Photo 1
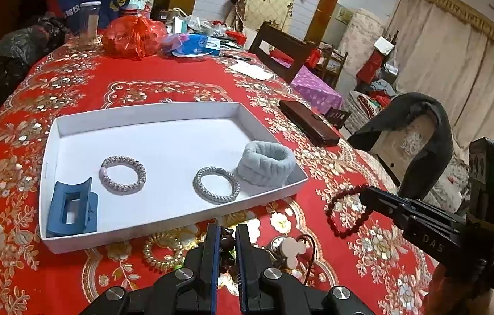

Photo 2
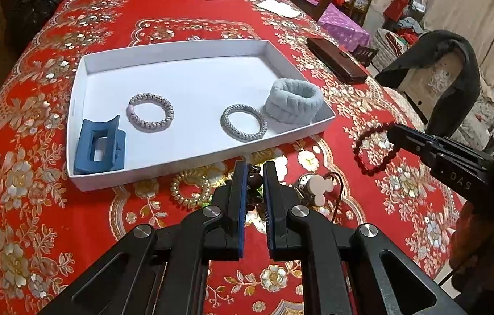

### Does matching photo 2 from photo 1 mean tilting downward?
Yes

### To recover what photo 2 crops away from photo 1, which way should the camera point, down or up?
Up

